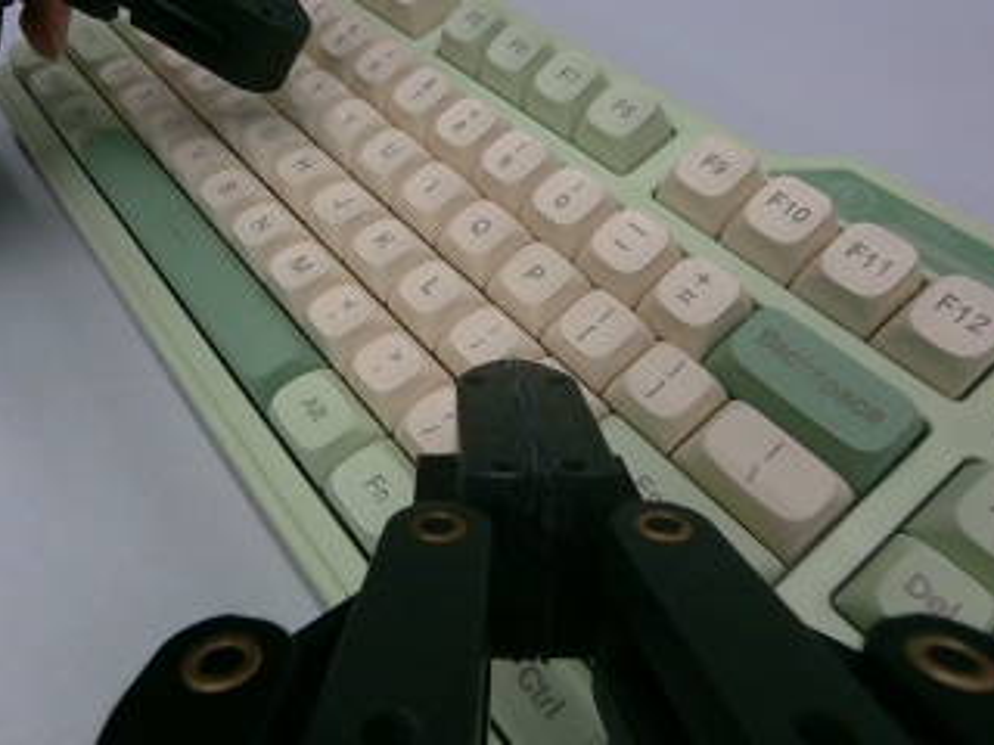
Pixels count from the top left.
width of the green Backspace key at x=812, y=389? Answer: Roughly 1.9 centimetres.
